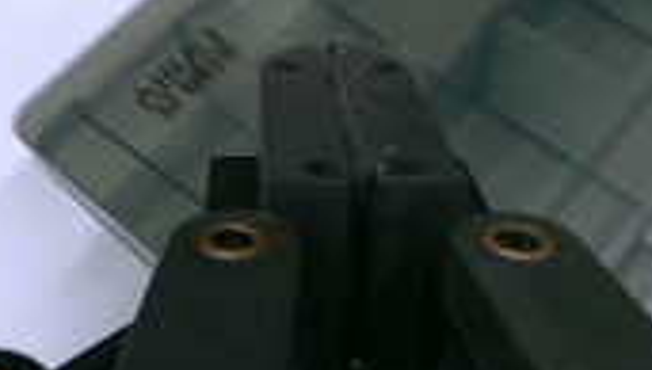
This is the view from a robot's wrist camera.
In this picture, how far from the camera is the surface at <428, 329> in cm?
Looks like 8.8 cm.
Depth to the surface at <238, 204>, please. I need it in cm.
The camera is 9.1 cm from the surface at <238, 204>.
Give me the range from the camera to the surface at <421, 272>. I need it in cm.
Roughly 8.6 cm.
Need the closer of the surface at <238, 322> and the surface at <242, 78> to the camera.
The surface at <238, 322> is nearer the lens.
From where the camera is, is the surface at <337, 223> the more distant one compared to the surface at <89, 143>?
nope
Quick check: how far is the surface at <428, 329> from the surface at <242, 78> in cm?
My estimate is 12.9 cm.
